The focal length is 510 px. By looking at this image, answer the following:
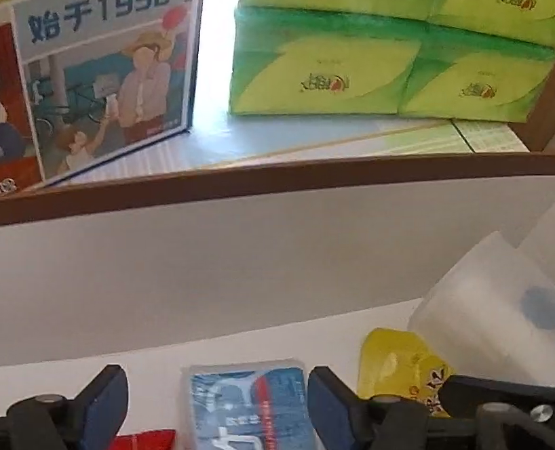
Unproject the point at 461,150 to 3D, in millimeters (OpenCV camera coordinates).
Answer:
(145, -60, 379)

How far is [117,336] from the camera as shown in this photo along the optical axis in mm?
213

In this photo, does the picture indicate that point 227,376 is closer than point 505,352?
No

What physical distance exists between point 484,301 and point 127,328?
0.15m

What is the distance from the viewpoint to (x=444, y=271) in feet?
0.84

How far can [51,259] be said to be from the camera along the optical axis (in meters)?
0.16

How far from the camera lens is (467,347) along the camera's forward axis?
0.16 m

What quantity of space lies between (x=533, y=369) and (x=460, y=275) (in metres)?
0.04

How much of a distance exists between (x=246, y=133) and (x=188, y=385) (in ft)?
0.63

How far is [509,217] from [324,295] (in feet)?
0.32

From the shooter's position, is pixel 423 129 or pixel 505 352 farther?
pixel 423 129

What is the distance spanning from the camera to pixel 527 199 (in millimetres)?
219

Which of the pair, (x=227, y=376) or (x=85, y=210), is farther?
(x=227, y=376)

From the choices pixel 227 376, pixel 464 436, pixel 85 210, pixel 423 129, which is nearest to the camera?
pixel 464 436

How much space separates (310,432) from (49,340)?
4.66 inches

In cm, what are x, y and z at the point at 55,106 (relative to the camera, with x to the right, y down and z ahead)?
(-11.3, -6.3, 24.0)

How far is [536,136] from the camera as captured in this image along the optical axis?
0.80m

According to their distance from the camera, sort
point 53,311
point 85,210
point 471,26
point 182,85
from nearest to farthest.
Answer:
point 85,210 < point 53,311 < point 182,85 < point 471,26

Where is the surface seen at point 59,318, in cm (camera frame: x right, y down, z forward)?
(-8.7, 3.7, 18.7)

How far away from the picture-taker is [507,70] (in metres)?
0.36

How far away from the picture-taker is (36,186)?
0.27 m

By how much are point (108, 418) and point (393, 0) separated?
0.29 metres

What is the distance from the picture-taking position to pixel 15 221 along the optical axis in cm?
13.8
